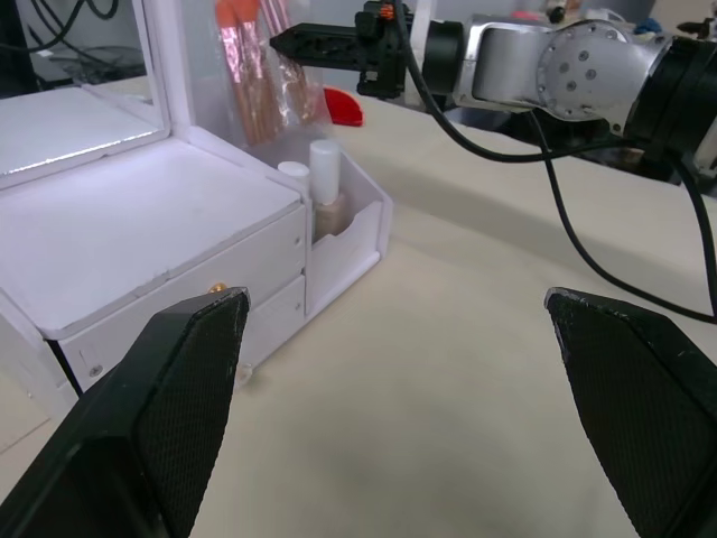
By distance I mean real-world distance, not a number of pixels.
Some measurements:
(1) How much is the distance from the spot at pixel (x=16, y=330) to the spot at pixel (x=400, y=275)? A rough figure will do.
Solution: 30 centimeters
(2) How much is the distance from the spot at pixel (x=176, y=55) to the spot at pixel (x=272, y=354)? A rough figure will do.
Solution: 22 centimeters
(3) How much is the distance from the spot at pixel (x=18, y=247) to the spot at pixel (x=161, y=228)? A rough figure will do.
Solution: 7 centimeters
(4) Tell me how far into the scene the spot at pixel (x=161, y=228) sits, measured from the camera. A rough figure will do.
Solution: 24 centimeters
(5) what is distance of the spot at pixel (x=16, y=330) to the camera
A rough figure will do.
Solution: 18 centimeters
